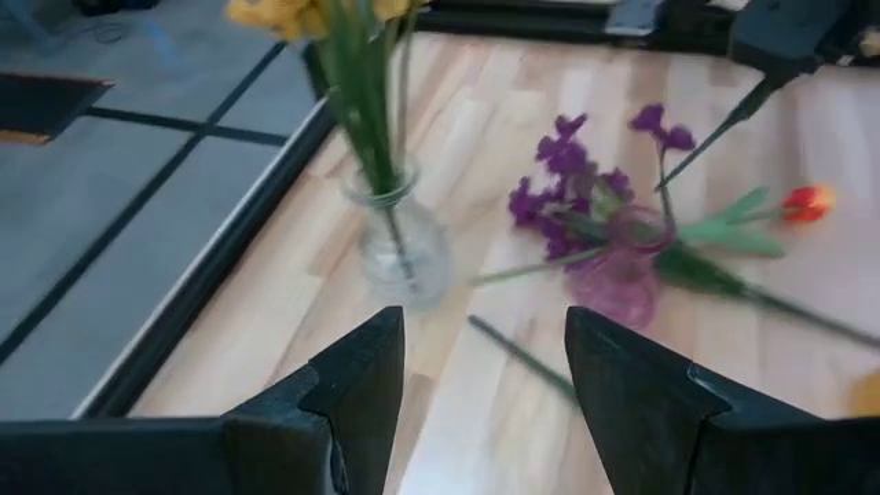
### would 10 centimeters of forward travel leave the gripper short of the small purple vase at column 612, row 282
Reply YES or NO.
YES

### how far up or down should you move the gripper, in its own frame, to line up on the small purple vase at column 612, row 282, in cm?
6.7 centimeters down

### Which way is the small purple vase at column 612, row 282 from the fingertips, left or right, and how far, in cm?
10.3 centimeters right

